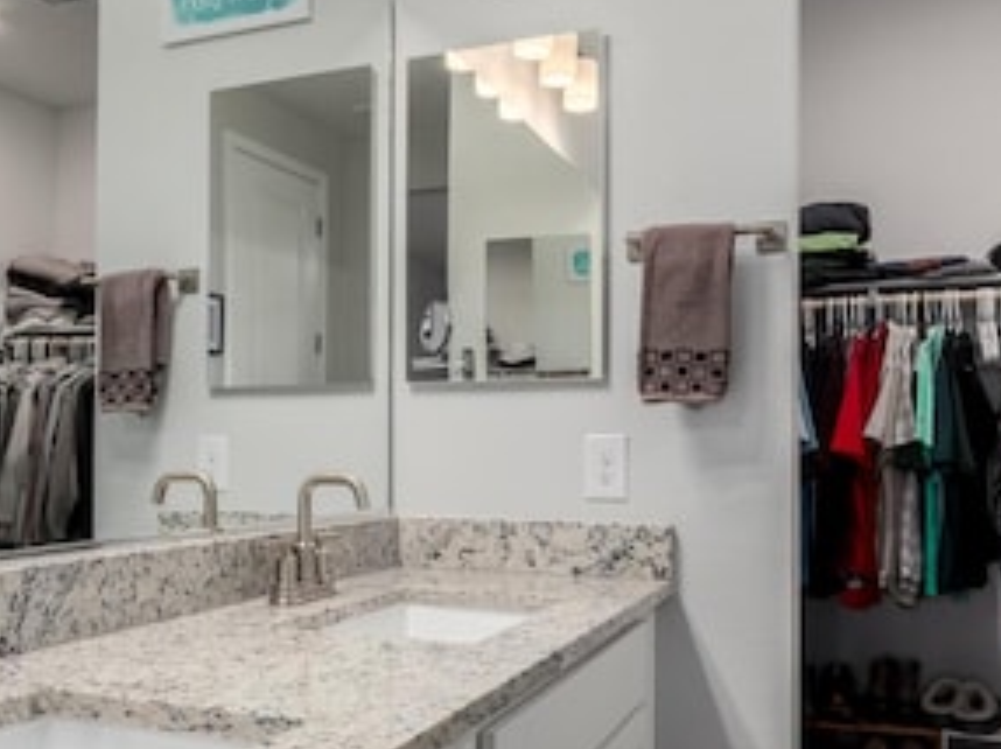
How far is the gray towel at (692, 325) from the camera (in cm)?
166.1
